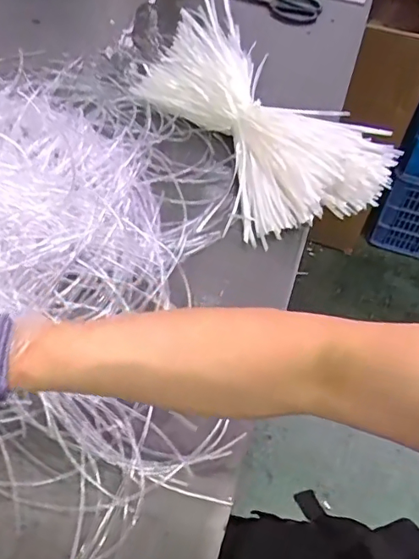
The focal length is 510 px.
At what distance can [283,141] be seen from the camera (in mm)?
690

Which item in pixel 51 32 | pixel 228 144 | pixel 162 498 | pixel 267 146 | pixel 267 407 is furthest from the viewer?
pixel 51 32

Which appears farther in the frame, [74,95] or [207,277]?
[74,95]

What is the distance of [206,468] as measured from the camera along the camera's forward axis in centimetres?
51.8

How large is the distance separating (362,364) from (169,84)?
0.612 meters

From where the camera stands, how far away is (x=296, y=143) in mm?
679

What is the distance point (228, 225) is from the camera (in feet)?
2.214

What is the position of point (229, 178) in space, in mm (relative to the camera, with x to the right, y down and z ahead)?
(31, -154, 768)

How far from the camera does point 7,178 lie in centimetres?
54.9

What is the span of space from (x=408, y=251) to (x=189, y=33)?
1.098m

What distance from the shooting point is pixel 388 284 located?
1579 mm

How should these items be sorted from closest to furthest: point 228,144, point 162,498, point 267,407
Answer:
1. point 267,407
2. point 162,498
3. point 228,144

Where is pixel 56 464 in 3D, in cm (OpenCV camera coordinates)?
(-15.7, 18.9, 51.5)

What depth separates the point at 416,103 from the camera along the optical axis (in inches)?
47.38

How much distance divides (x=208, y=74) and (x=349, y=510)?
3.320ft

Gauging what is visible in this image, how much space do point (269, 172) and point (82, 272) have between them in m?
0.291

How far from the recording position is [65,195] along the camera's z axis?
0.557 meters

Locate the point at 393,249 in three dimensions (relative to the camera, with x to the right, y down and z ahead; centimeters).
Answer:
(59.1, -9.5, 163.5)

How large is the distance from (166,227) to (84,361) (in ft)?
1.260

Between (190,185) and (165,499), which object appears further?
(190,185)

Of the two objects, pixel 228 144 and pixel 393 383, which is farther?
pixel 228 144

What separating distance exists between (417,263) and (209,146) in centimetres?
107.3

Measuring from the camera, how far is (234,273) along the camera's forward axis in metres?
0.711
